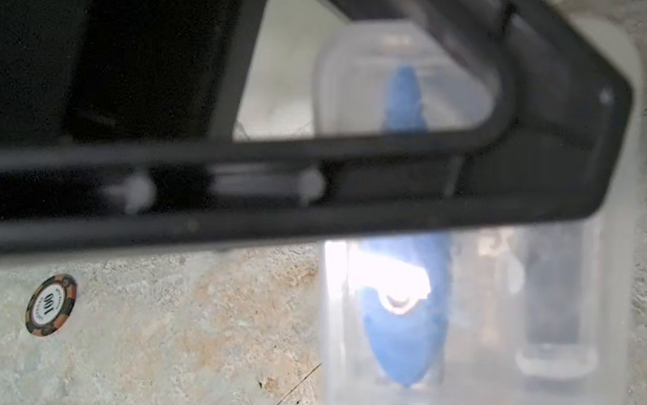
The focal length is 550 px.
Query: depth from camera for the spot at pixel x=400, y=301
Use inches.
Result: 2.4 in
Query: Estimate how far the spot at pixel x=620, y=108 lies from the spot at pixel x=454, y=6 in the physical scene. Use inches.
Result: 0.8 in
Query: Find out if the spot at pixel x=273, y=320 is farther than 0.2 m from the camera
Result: yes
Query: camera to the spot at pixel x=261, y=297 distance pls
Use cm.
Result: 32.4 cm
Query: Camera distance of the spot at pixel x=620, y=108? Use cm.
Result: 5.2 cm
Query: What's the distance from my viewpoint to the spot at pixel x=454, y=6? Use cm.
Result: 5.8 cm
